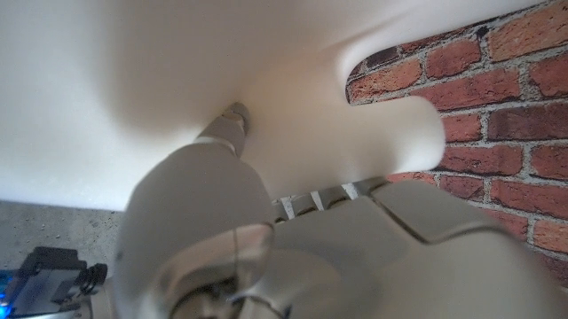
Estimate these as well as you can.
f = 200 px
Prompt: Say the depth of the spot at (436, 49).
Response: Around 42.1 cm

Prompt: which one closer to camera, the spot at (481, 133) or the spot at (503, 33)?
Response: The spot at (503, 33)

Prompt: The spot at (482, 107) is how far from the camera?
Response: Around 39.5 cm

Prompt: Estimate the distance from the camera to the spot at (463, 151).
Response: Around 44.2 cm

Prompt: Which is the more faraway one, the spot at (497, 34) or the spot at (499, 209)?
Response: The spot at (499, 209)

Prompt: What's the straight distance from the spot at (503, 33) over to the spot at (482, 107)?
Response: Around 11.9 cm

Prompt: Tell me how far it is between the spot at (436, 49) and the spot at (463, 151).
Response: Around 21.6 cm

